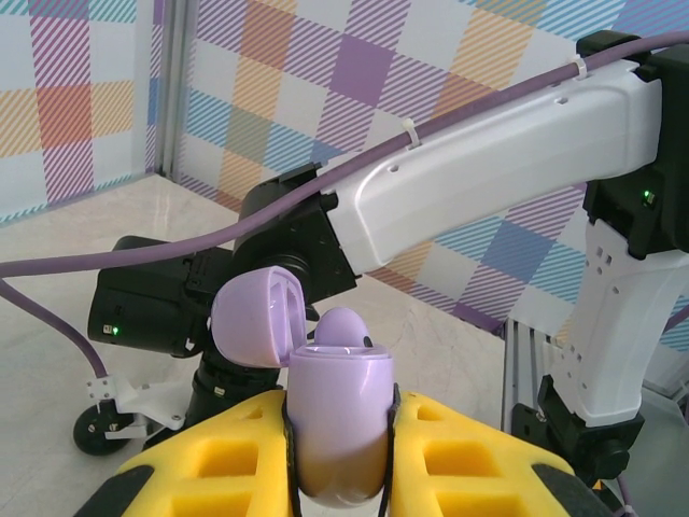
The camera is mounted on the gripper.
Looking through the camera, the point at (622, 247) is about 285 mm away.
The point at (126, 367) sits 448 mm from the camera.
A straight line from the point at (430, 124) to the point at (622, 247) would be 167 mm long.
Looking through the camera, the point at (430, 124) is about 229 mm away.
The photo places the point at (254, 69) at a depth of 738 mm.
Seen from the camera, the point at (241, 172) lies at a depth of 836 mm.
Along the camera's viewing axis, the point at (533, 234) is 686 mm out.
